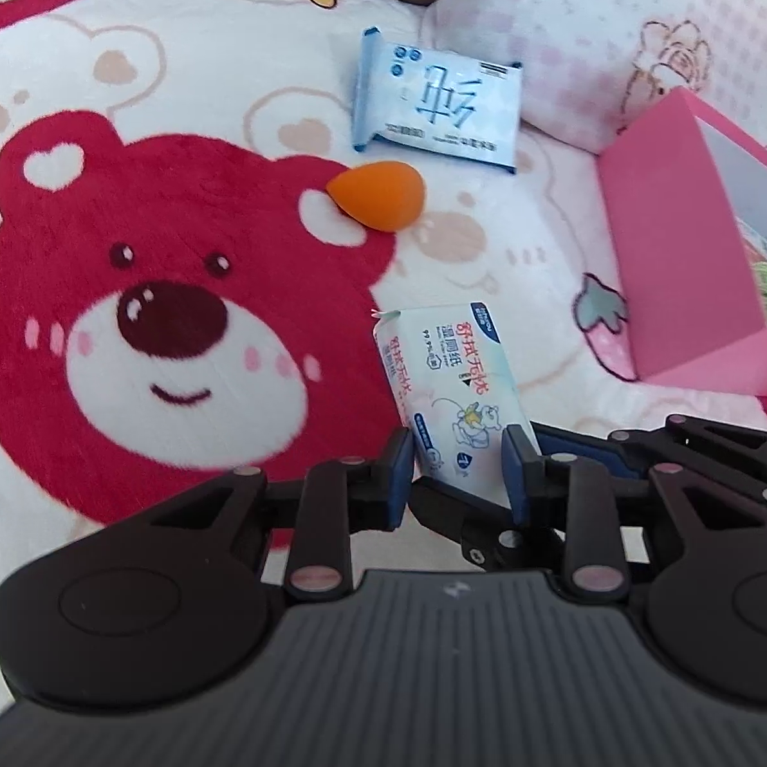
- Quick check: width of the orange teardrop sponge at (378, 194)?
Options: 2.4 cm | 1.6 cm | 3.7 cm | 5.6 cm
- 3.7 cm
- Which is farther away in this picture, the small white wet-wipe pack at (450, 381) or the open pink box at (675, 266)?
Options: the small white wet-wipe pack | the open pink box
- the open pink box
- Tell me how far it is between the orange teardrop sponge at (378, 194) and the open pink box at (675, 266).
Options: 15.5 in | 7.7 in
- 7.7 in
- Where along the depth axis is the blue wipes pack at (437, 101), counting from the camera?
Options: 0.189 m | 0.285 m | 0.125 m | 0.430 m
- 0.285 m
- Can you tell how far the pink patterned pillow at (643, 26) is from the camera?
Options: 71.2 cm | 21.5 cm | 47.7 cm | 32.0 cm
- 32.0 cm
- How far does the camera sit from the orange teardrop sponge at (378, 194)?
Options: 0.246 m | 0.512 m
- 0.246 m
